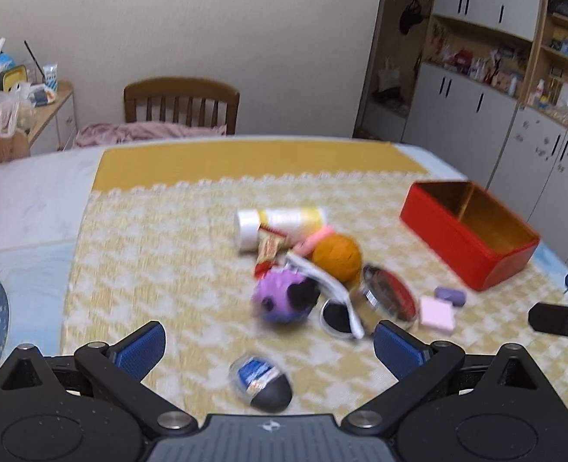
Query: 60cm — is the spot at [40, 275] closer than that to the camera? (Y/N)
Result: Y.
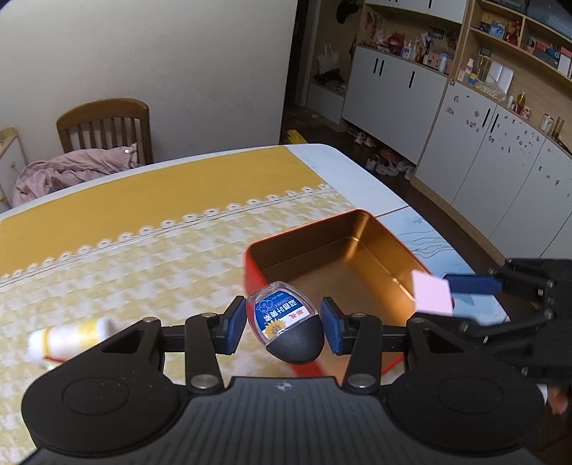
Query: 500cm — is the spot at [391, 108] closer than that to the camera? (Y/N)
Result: Y.
